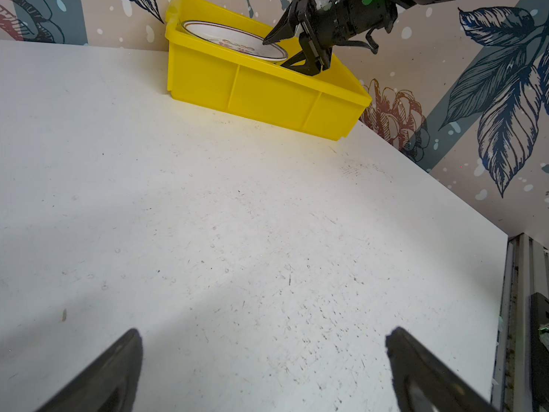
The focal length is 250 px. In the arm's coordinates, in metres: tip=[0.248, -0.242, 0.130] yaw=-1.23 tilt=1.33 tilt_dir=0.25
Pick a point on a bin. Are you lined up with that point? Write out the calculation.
Bin: pixel (257, 90)
Going straight down, the gripper lands at: (205, 409)
Gap right in the image: about 0.008 m
Gap up in the image: about 0.388 m
Image right, in the arm's axes = (cos(yaw), sin(yaw)) = (cos(-1.23), sin(-1.23)) = (0.334, -0.942)
Image up, in the arm's axes = (-sin(yaw), cos(yaw)) = (0.942, 0.334)
Move = gap right * image right + gap up * image up = 0.008 * (0.334, -0.942) + 0.388 * (0.942, 0.334) = (0.368, 0.122) m
Goal = tip + move = (0.248, -0.242) + (0.368, 0.122) = (0.616, -0.120) m
Length of the move = sqrt(0.368^2 + 0.122^2) = 0.388 m
Lined up (within 0.02 m)? 0.388 >= 0.02, so no
